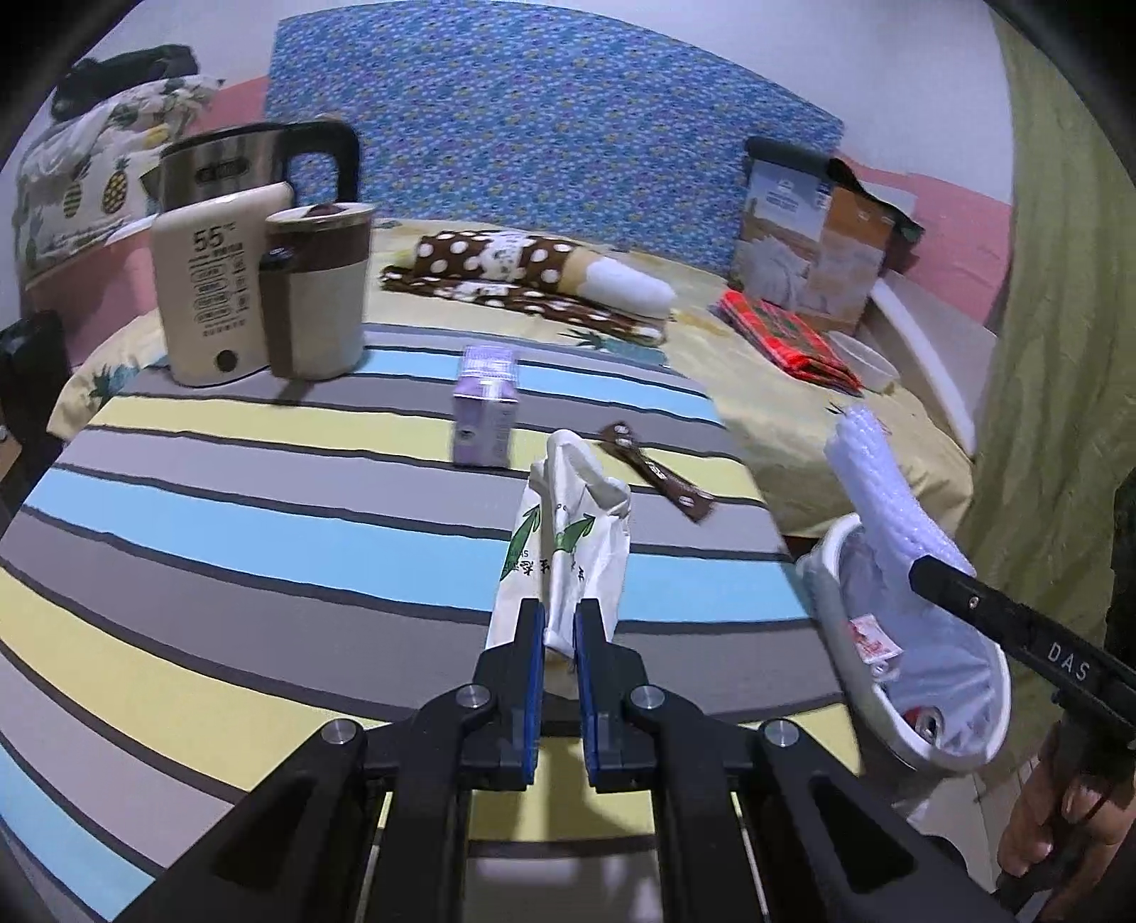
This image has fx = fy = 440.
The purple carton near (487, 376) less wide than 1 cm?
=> no
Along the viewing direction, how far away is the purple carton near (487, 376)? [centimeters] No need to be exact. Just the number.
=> 25
